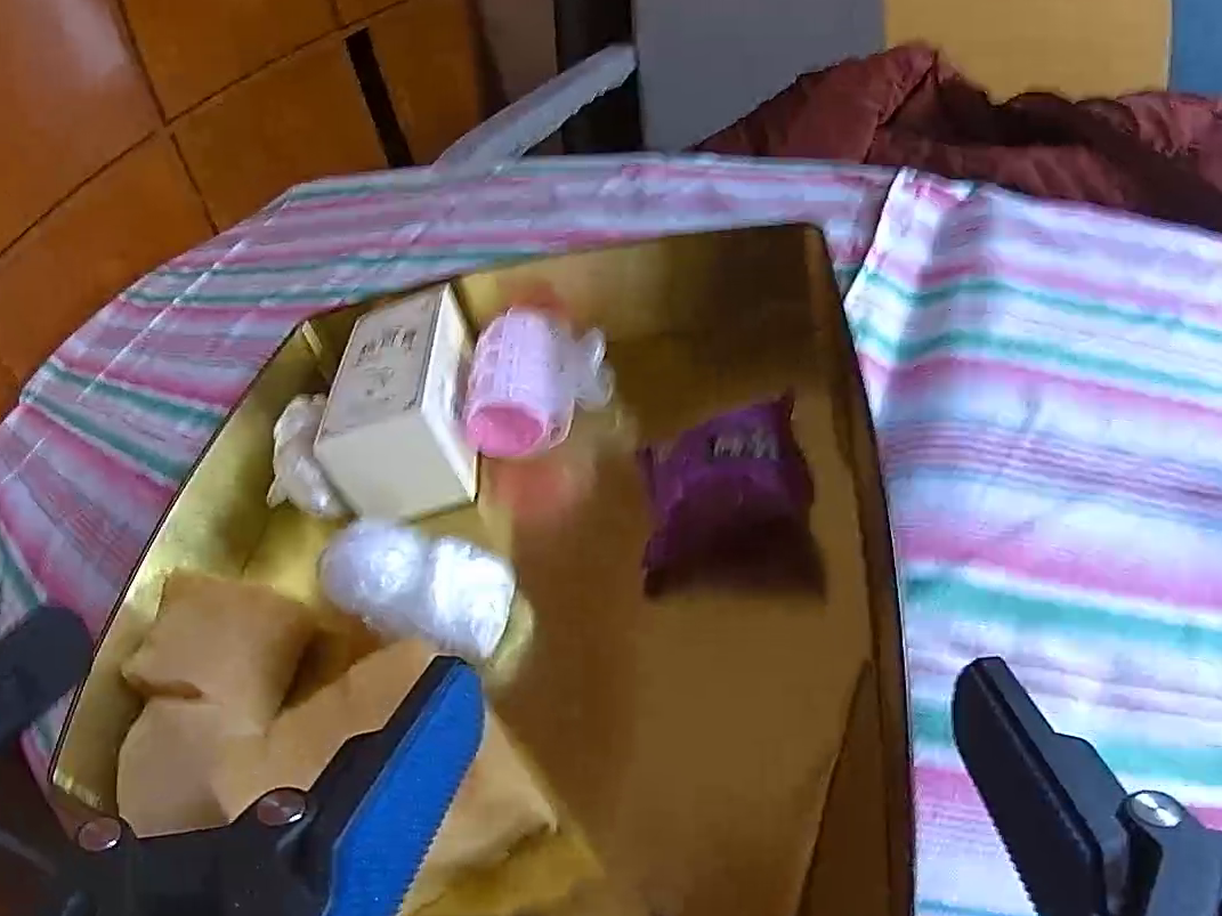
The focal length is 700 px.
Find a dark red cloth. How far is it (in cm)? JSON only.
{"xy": [1132, 152], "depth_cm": 41.7}
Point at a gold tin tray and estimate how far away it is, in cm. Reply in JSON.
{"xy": [733, 699], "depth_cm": 20.2}
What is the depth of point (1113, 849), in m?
0.063
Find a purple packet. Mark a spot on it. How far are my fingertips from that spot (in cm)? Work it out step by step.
Where the fingertips would meet: pixel (721, 662), depth ~ 12.9 cm
Purple packet: pixel (727, 494), depth ~ 22.2 cm
Forward = object depth - fingertip depth = 22.2 - 12.9 = 9.3 cm
Right of the fingertips ~ 0.3 cm
Down from the fingertips ~ -2.8 cm
Total distance = sqrt(forward**2 + right**2 + down**2) = sqrt(9.3**2 + 0.3**2 + (-2.8)**2) = 9.7 cm
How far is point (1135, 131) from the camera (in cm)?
42.3
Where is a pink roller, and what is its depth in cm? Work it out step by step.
Position in the image: (522, 386)
Opposite edges: (468, 375), (607, 398)
Apparent size = sqrt((607 - 468)**2 + (398 - 375)**2) = 141 px
Actual size ~ 6.1 cm
Depth = focal length * actual size / apparent size = 700 * 6.1 / 141 = 30.3 cm
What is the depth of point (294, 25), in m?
0.813
